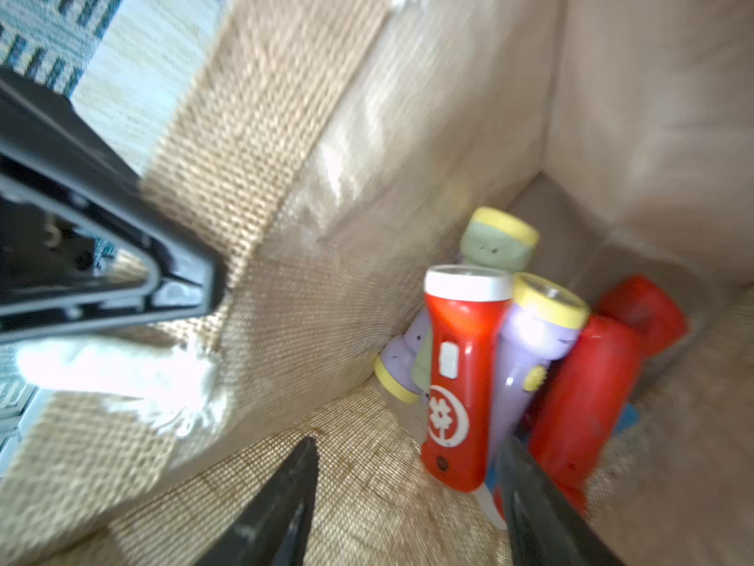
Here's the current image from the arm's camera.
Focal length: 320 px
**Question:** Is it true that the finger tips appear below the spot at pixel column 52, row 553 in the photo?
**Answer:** no

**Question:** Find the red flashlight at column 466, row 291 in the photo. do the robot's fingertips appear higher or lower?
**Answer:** lower

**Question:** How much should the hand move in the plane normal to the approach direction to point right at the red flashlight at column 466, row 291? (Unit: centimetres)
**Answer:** 2.4 centimetres to the right / 2.1 centimetres up

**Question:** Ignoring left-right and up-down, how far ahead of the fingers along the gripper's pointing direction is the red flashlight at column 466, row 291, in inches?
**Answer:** about 2.4 inches

